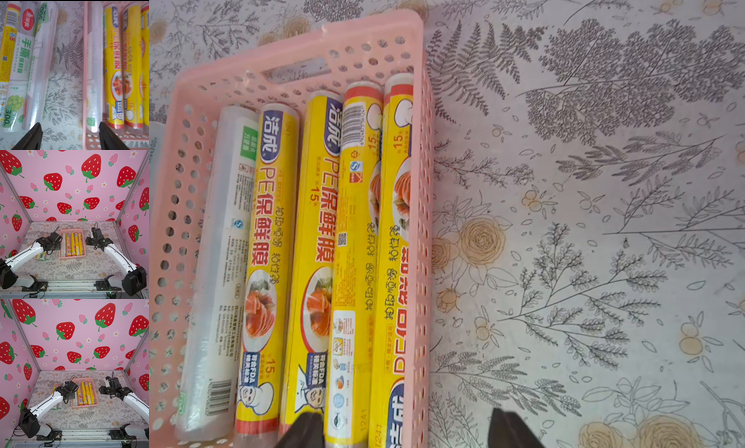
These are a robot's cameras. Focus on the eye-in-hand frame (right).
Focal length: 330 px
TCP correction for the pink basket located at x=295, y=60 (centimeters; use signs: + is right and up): (-9.5, +9.9)
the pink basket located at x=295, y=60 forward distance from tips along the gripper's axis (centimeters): 25.8
